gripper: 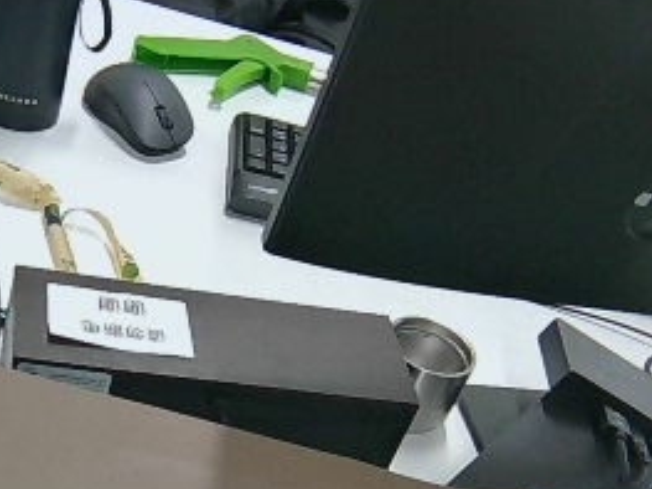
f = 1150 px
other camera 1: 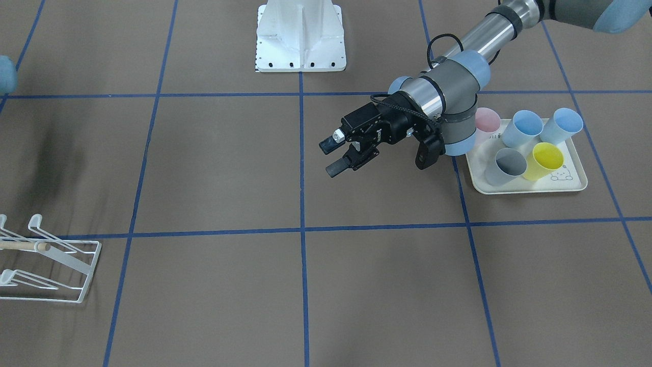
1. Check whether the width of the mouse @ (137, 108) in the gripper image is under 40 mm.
No.
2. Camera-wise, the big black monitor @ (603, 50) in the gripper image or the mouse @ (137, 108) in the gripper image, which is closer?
The big black monitor.
